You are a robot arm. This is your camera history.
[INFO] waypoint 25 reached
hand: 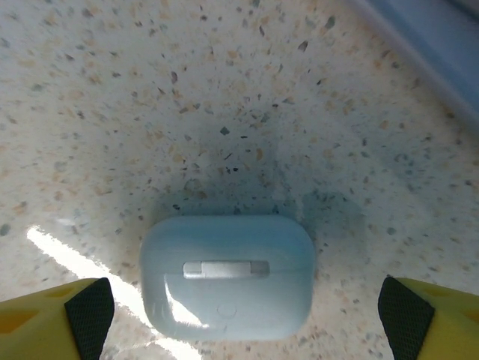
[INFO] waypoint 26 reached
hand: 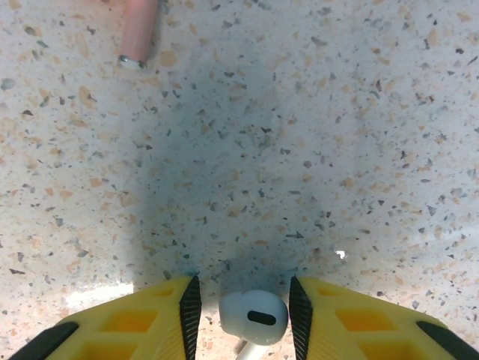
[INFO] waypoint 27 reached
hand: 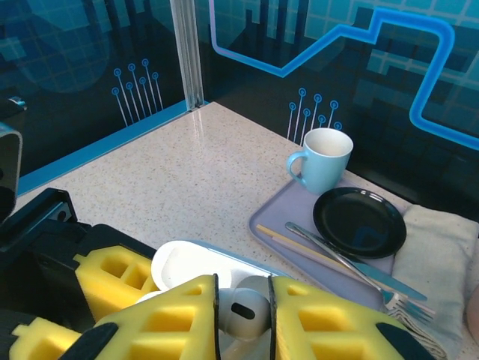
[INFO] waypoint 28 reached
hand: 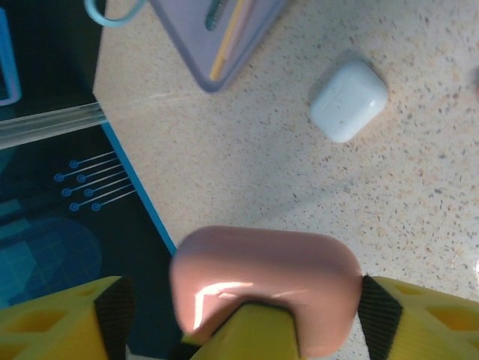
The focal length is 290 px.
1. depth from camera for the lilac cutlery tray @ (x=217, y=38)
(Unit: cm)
Roughly 30.8 cm.
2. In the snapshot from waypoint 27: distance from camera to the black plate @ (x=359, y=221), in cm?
Roughly 49.5 cm.
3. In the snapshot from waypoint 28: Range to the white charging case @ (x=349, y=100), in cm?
Roughly 21.3 cm.
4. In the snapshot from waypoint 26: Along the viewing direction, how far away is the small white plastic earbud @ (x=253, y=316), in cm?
Roughly 8.4 cm.
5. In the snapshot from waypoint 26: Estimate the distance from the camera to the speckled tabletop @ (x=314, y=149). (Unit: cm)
Roughly 8.5 cm.
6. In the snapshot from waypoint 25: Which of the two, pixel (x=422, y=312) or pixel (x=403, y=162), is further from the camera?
Pixel (x=403, y=162).
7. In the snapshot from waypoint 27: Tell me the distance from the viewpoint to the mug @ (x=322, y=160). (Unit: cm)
Roughly 48.2 cm.
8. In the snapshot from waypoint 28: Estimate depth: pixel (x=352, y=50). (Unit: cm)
Roughly 21.8 cm.
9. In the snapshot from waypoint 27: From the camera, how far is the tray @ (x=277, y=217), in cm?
Roughly 51.5 cm.
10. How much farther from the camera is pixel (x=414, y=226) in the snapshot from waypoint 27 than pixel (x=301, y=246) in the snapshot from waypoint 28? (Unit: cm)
39.1 cm.
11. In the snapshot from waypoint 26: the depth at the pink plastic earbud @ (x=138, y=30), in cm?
Roughly 7.0 cm.
